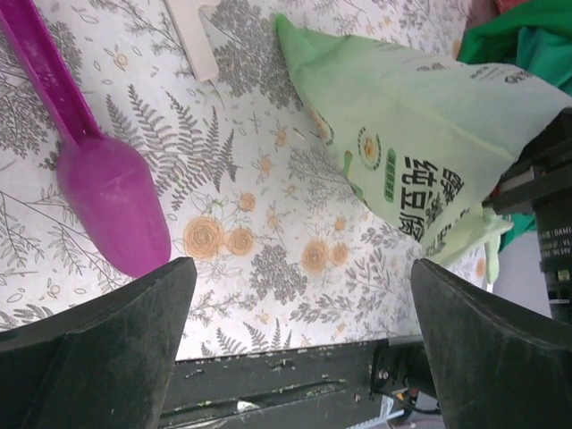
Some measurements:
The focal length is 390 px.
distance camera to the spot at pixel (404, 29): 52 cm
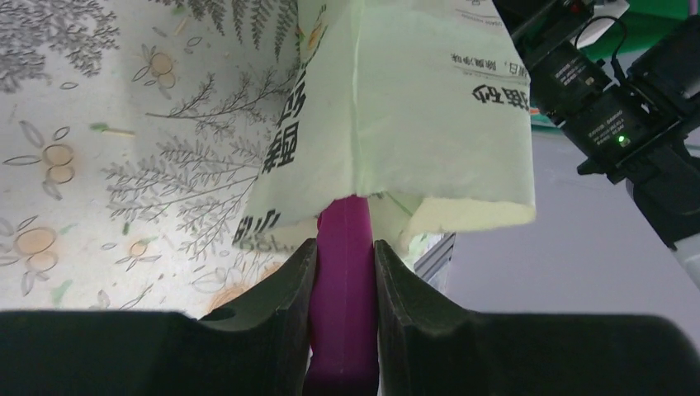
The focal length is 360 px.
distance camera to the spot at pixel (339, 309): 11 cm
